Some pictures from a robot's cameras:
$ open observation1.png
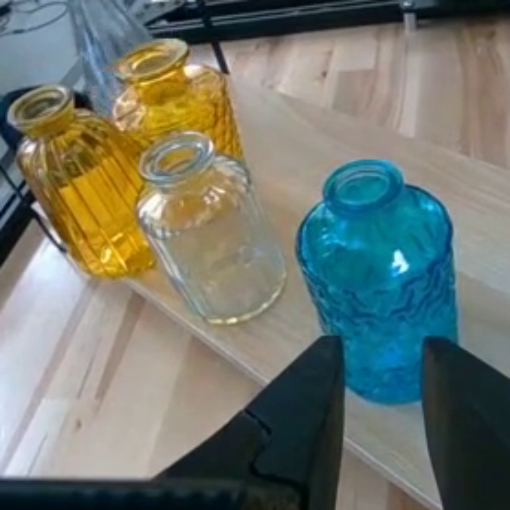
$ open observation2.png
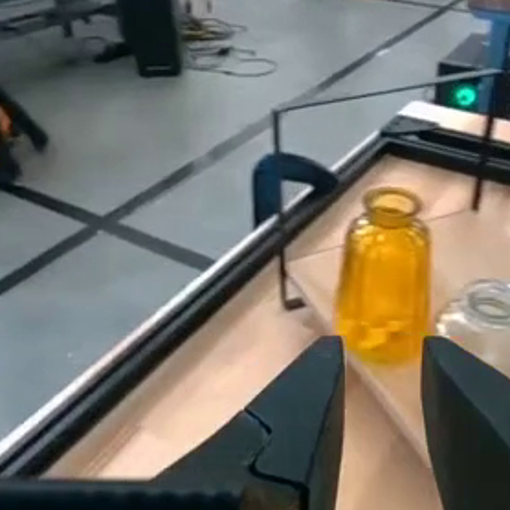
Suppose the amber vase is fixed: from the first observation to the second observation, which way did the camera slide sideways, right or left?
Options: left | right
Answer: left
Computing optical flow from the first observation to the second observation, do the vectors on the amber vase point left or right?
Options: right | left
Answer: right
